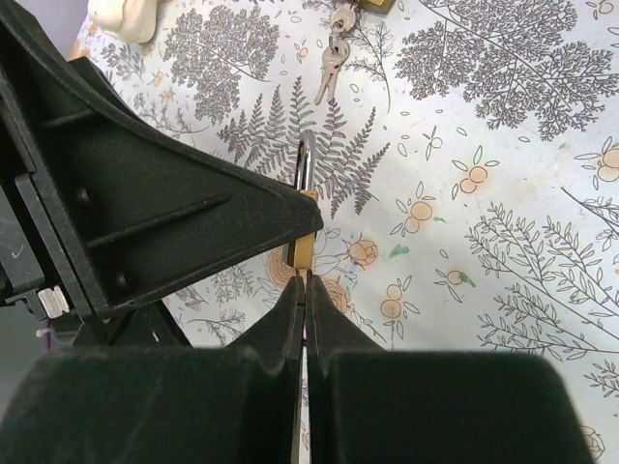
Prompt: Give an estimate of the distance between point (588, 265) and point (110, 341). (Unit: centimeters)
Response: 39.2 cm

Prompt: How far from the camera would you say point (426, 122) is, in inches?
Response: 9.0 in

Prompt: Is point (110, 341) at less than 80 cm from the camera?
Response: yep

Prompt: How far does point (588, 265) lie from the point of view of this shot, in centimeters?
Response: 17.9 cm

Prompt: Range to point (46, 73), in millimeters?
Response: 116 mm

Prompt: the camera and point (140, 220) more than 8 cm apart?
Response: yep

